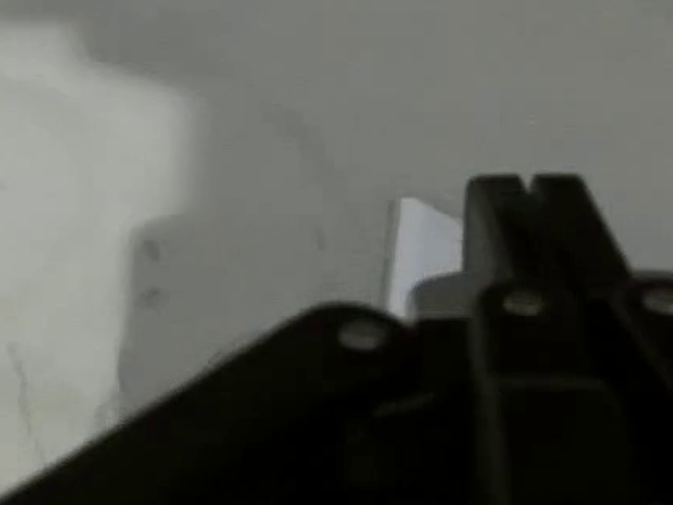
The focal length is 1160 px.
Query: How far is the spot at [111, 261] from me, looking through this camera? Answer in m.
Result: Roughly 0.213 m.
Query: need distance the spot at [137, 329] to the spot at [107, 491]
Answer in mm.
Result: Roughly 111 mm.
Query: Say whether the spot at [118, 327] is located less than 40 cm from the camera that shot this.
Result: Yes.
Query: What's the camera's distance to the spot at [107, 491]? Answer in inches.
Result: Roughly 3.9 in.
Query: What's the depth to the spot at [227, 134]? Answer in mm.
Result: Roughly 242 mm.
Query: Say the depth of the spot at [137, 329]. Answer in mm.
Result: Roughly 208 mm.
